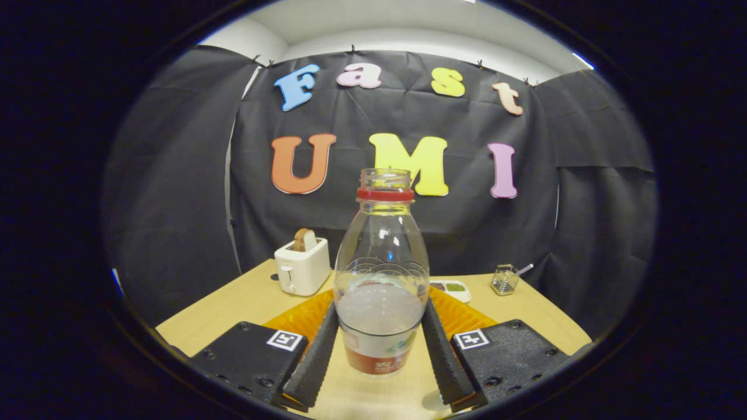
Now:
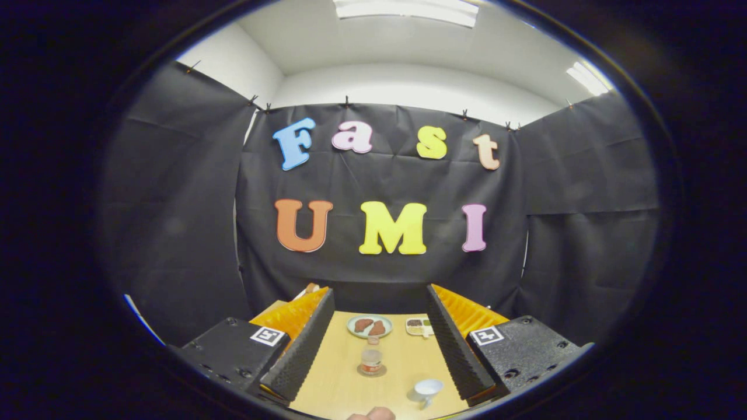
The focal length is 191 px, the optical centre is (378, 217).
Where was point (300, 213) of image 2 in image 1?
[298, 149]
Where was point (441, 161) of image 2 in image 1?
[460, 99]
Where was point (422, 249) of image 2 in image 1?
[444, 190]
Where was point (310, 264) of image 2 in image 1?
[308, 209]
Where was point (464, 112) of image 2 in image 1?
[479, 62]
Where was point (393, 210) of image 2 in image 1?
[408, 143]
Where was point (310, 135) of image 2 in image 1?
[313, 78]
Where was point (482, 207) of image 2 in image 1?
[510, 149]
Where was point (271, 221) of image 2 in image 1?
[266, 162]
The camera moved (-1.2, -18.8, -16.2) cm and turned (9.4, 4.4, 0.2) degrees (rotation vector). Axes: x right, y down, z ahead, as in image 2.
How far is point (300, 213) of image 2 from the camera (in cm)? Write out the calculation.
In image 1: (298, 149)
Lens distortion: too large to triangulate
Depth ≈ 93.4 cm
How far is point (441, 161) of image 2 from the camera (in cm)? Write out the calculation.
In image 1: (460, 99)
Lens distortion: too large to triangulate
Depth ≈ 101.2 cm
